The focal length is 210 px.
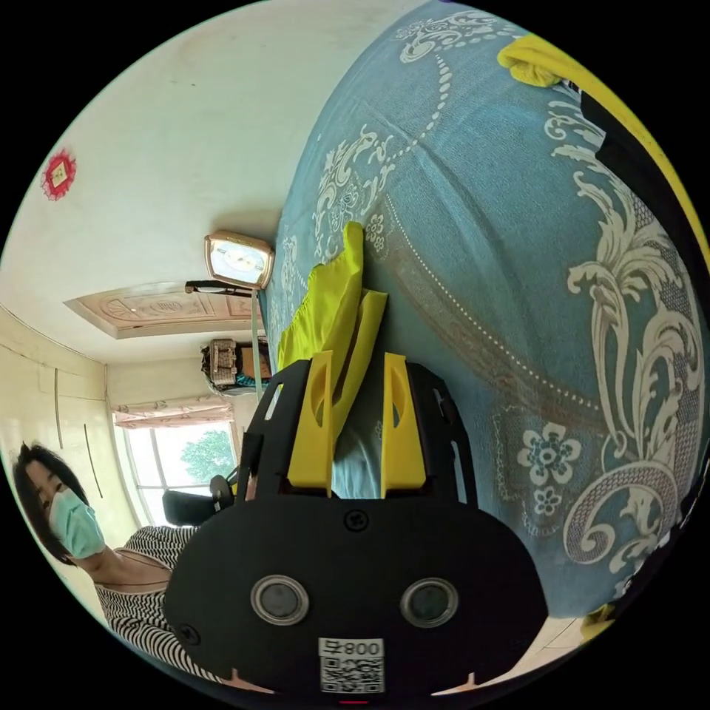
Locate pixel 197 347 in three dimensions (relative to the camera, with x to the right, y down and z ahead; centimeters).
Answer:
(-187.9, -12.8, 200.2)

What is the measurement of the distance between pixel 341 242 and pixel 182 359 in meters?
3.037

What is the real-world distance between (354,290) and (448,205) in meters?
0.112

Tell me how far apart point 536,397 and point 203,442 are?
10.878 ft

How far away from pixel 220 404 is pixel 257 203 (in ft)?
8.268

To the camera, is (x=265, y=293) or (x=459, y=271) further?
(x=265, y=293)

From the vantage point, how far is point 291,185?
52.1 centimetres

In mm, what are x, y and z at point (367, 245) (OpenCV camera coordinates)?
(11, -123, 207)

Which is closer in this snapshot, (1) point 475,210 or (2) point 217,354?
(1) point 475,210

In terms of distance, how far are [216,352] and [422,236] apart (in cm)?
227.6

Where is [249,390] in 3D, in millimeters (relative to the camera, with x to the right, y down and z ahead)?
(-1231, 363, 2164)

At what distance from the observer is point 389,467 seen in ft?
0.209

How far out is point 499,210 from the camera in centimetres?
8.4

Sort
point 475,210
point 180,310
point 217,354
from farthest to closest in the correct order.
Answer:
1. point 217,354
2. point 180,310
3. point 475,210

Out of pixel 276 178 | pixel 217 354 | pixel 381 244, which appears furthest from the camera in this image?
pixel 217 354

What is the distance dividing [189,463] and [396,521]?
11.346 ft

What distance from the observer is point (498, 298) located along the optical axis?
9.6 cm

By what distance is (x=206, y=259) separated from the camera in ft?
2.413

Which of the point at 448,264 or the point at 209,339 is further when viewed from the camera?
the point at 209,339

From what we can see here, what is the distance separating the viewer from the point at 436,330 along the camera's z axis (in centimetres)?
13.9

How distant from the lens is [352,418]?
0.259 metres

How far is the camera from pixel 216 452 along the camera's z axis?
233.0 centimetres

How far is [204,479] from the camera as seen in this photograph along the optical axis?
85.62 inches
